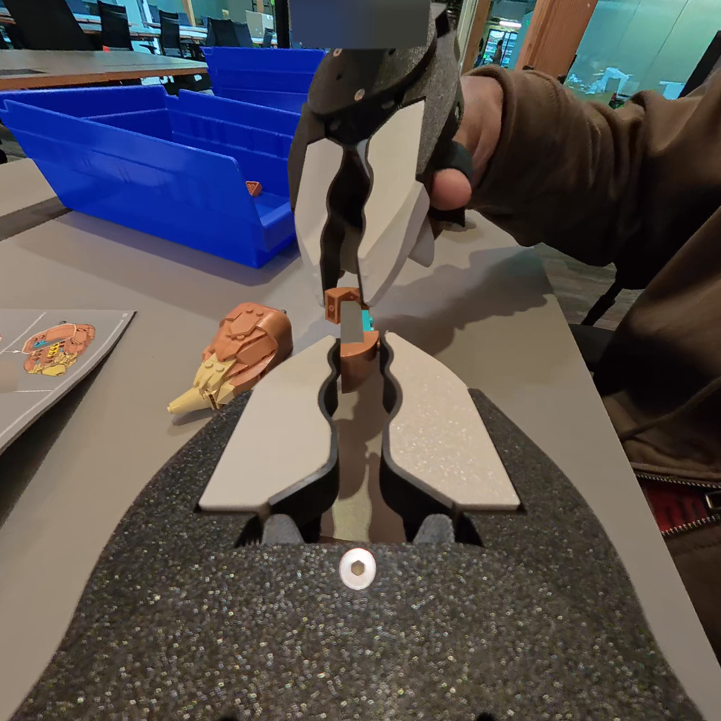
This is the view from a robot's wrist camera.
Q1. Point (216,330) — depth in cm?
A1. The estimated depth of point (216,330) from the camera is 24.9 cm.

Q2. What's the range from the camera to point (42,716) in cm?
A2. The range from the camera to point (42,716) is 3.9 cm.

Q3. What depth does the camera see point (586,284) at in cm?
A3. From where the picture was taken, point (586,284) is about 203.8 cm away.

